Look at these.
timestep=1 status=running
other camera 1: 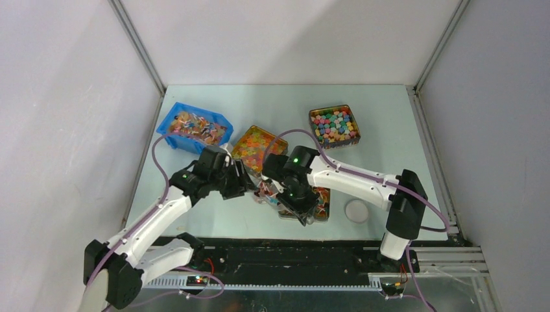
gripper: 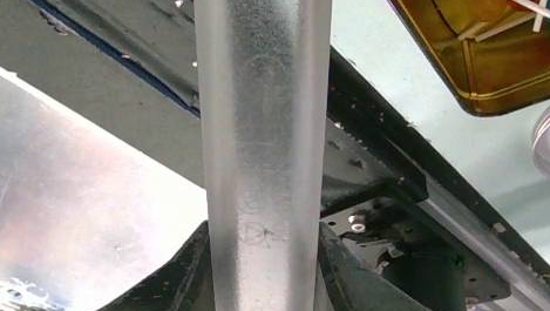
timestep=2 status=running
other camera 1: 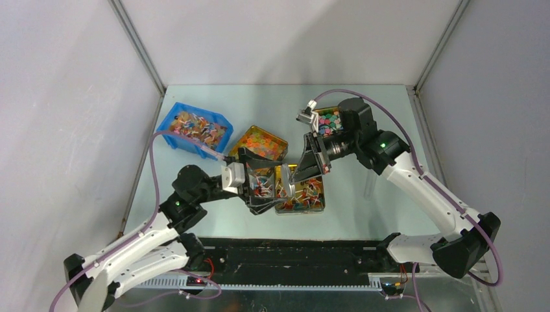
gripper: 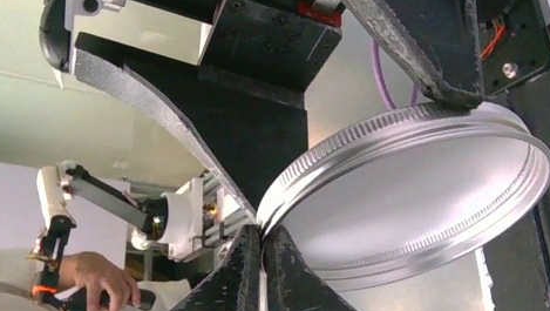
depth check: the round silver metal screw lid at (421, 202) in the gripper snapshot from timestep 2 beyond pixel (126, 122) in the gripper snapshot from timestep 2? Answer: no
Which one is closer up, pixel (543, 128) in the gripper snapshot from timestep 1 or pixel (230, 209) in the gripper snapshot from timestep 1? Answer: Comparing pixel (543, 128) in the gripper snapshot from timestep 1 with pixel (230, 209) in the gripper snapshot from timestep 1, the nearer to the camera is pixel (230, 209) in the gripper snapshot from timestep 1.
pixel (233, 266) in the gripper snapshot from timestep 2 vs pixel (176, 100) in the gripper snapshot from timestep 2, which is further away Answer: Of pixel (233, 266) in the gripper snapshot from timestep 2 and pixel (176, 100) in the gripper snapshot from timestep 2, the one with the larger depth is pixel (176, 100) in the gripper snapshot from timestep 2.
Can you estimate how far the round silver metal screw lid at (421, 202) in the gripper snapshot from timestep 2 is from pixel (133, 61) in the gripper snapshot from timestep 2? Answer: The 3D distance between pixel (133, 61) in the gripper snapshot from timestep 2 and the round silver metal screw lid at (421, 202) in the gripper snapshot from timestep 2 comes to 123 millimetres.
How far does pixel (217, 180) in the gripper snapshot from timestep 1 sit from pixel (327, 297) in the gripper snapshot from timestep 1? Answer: Pixel (217, 180) in the gripper snapshot from timestep 1 lies at a distance from pixel (327, 297) in the gripper snapshot from timestep 1 of about 32 millimetres.
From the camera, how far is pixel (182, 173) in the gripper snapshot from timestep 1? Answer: The z-distance from the camera to pixel (182, 173) in the gripper snapshot from timestep 1 is 352 millimetres.
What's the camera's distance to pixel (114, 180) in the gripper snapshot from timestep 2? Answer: From the lens, pixel (114, 180) in the gripper snapshot from timestep 2 is about 2218 millimetres away.
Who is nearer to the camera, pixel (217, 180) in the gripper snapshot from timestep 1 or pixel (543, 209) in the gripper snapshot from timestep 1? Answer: The nearer to the camera, of pixel (217, 180) in the gripper snapshot from timestep 1 and pixel (543, 209) in the gripper snapshot from timestep 1, is pixel (217, 180) in the gripper snapshot from timestep 1.
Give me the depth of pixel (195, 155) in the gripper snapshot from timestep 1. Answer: Looking through the camera, pixel (195, 155) in the gripper snapshot from timestep 1 is about 335 millimetres away.
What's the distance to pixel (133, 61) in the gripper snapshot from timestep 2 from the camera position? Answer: The estimated depth of pixel (133, 61) in the gripper snapshot from timestep 2 from the camera is 202 millimetres.
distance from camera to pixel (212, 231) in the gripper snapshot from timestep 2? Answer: Pixel (212, 231) in the gripper snapshot from timestep 2 has a depth from the camera of 997 millimetres.
